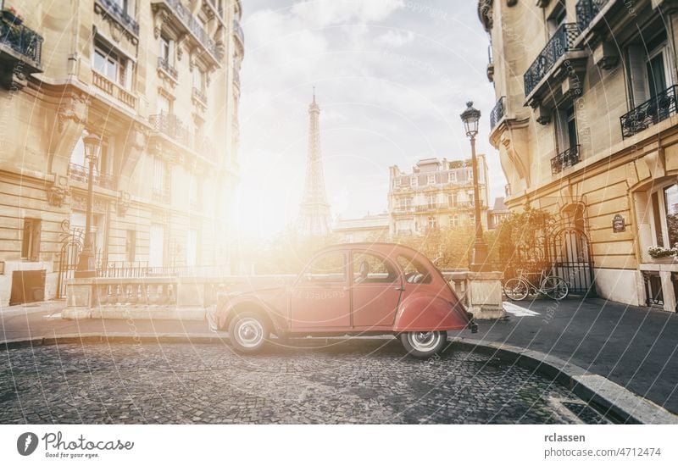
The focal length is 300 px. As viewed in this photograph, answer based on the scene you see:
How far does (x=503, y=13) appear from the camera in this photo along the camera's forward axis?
12664 mm

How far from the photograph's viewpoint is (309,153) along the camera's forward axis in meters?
40.0

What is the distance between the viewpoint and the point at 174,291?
270 inches

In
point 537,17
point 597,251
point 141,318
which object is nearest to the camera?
point 141,318

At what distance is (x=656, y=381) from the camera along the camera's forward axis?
2.74m

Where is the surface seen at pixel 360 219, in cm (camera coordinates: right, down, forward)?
(77, -47, 1061)

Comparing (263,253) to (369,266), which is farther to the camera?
(263,253)

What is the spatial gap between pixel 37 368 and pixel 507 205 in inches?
611

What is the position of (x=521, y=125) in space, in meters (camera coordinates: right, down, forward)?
(7.48, -4.39, 12.16)

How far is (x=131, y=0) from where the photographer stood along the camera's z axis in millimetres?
13250

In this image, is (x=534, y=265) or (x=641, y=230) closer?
(x=641, y=230)

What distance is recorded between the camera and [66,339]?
4.95 metres

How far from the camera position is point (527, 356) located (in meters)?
3.52

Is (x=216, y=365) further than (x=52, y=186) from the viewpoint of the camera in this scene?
No

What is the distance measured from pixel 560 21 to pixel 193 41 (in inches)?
672

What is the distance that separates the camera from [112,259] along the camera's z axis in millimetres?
11945

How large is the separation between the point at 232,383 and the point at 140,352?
7.45 feet

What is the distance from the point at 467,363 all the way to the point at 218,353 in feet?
10.9

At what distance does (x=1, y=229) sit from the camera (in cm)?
802

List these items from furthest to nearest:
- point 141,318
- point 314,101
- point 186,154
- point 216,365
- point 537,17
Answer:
point 186,154 → point 537,17 → point 141,318 → point 314,101 → point 216,365

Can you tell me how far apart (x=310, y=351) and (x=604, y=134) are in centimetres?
988

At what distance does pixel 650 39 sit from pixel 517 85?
530cm

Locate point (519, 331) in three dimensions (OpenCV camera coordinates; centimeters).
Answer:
(305, 166, 500)
